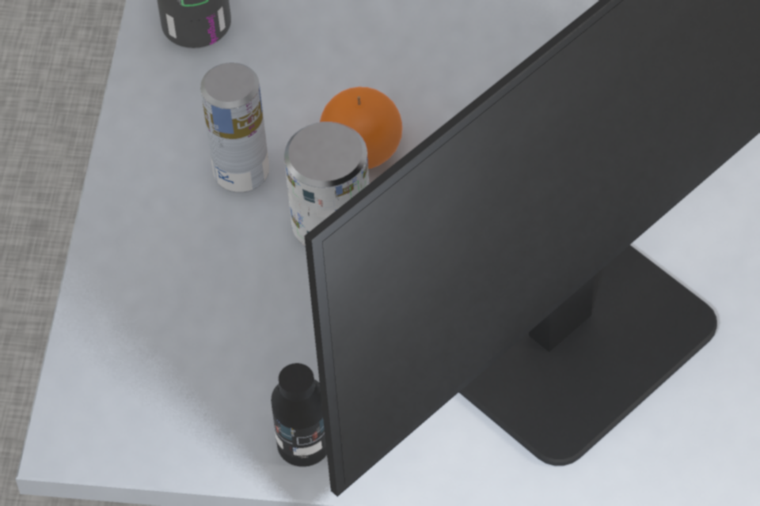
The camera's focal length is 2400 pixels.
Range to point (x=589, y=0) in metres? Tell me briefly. Approximately 2.37 m.
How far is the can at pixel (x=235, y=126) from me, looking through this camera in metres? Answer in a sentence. The camera is 2.17 m from the can at pixel (x=235, y=126).
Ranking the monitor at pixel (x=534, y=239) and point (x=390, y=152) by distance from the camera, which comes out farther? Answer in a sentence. My answer is point (x=390, y=152).
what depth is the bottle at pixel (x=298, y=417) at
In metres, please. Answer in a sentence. I'd say 2.02 m.
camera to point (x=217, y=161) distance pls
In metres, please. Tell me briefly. 2.22 m, roughly.
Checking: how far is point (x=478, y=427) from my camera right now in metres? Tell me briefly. Roughly 2.10 m.
